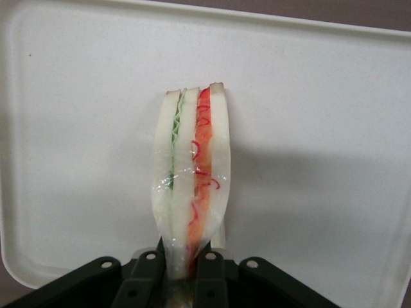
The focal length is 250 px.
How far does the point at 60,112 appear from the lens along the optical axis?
0.22 metres

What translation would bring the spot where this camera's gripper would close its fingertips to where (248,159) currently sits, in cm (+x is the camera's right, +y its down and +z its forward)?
(4.9, -5.1, 5.6)

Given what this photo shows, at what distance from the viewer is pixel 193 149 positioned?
0.15 meters

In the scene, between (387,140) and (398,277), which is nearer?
(387,140)

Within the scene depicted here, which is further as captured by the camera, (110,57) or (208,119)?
(110,57)

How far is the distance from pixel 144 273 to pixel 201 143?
77 mm

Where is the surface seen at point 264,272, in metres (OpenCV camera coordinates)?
(0.024, 0.048, 0.104)

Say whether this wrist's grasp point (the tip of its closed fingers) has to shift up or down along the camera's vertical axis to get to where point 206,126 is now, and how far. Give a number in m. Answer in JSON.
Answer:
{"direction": "up", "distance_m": 0.073}

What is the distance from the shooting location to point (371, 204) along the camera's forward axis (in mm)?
223

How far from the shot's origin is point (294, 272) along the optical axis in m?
0.24

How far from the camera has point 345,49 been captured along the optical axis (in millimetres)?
197

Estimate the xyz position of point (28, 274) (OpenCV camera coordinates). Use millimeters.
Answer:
(-179, 117, 248)

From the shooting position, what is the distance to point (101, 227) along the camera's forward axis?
0.784 ft

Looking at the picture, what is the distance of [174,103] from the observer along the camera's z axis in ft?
0.61

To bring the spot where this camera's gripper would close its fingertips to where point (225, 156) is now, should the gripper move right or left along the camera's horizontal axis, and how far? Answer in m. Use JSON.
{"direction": "right", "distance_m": 0.023}

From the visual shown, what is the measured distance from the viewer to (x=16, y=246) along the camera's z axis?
0.24 meters

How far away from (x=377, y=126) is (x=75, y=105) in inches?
10.22

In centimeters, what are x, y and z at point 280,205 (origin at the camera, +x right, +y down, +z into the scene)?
(6.7, 4.4, 22.7)

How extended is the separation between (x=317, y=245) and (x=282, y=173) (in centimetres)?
7.9

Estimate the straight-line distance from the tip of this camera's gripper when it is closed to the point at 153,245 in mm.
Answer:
93

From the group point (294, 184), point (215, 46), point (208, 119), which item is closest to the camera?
point (208, 119)

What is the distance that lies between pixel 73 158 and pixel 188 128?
129 mm

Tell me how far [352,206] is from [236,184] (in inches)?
4.20

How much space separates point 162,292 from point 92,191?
0.15m

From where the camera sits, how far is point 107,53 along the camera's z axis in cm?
20.6

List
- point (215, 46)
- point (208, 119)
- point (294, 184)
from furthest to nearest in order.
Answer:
1. point (294, 184)
2. point (215, 46)
3. point (208, 119)

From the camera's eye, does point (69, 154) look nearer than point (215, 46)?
No
